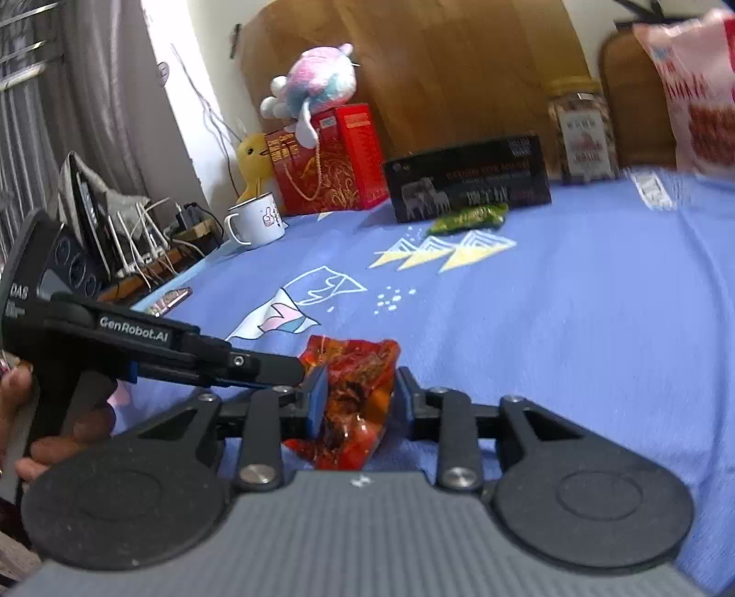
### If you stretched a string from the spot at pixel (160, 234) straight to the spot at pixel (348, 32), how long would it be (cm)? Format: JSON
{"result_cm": 70.9}

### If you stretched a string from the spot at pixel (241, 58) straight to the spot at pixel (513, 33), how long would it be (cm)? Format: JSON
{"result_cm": 66.3}

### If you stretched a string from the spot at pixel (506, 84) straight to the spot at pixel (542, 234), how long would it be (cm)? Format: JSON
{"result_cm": 35.6}

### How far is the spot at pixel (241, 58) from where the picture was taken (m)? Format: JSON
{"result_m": 0.692}

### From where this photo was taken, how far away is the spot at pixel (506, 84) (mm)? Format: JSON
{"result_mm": 450}

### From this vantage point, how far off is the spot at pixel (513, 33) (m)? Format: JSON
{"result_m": 0.386}

